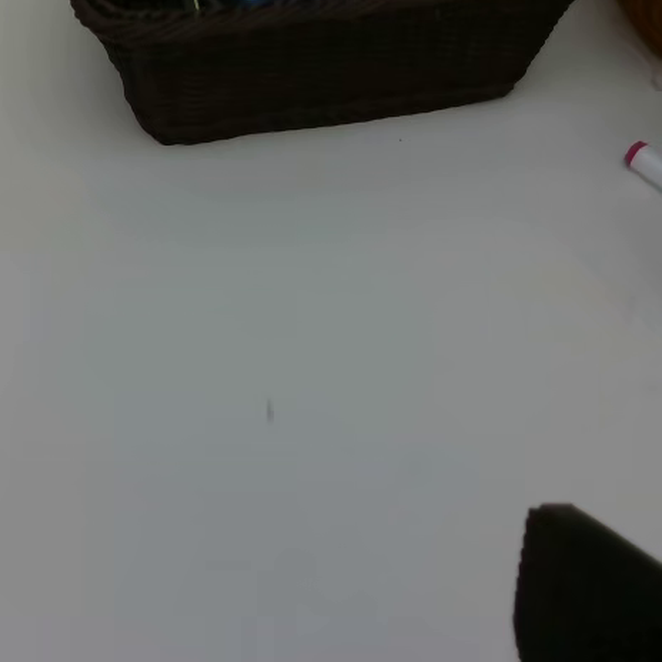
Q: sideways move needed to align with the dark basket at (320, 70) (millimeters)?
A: 60 to the right
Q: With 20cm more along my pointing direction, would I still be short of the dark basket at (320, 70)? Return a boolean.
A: true
